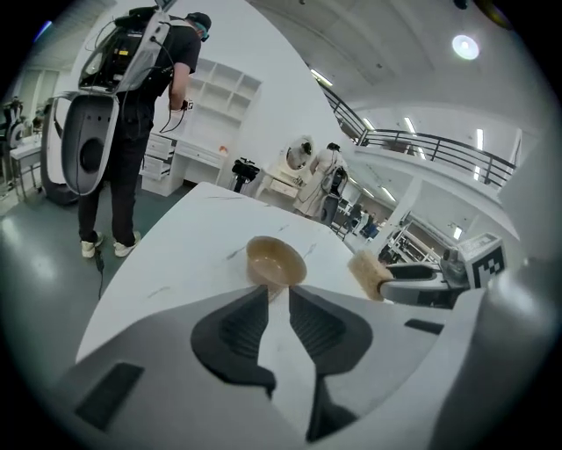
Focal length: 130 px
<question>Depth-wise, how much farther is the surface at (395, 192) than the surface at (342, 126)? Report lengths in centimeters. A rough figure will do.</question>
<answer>about 70 cm</answer>
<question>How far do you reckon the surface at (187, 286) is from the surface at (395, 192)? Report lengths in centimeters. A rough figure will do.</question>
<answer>about 677 cm</answer>
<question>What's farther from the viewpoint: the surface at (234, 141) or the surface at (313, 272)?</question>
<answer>the surface at (234, 141)</answer>
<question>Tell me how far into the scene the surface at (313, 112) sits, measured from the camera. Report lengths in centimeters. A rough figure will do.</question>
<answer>about 183 cm</answer>
